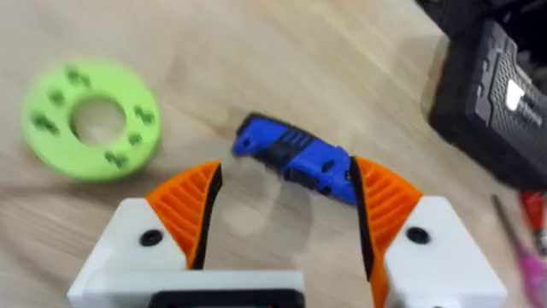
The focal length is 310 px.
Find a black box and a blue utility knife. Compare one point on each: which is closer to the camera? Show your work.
Black box: pixel (495, 94), depth ~ 40.4 cm
Blue utility knife: pixel (294, 160), depth ~ 28.3 cm
Comparison: 28.3 < 40.4
Answer: blue utility knife
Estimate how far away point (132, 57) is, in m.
0.264
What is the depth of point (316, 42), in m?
0.355
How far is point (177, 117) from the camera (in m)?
0.278
